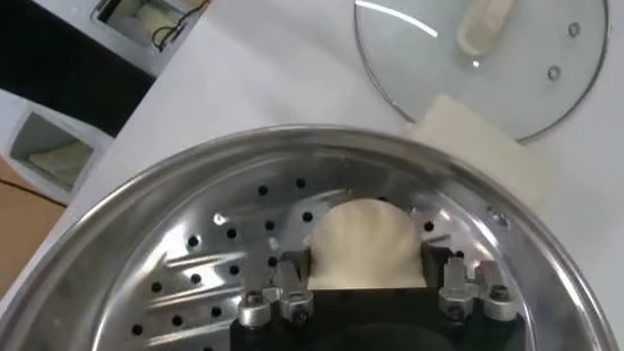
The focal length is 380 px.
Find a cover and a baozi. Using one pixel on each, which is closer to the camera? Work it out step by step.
Cover: at (423, 49), depth ~ 40.7 cm
Baozi: at (364, 238), depth ~ 22.2 cm
Comparison: 22.2 < 40.7
Closer: baozi
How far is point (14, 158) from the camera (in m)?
0.878
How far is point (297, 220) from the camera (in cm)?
25.0
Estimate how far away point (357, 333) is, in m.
0.132
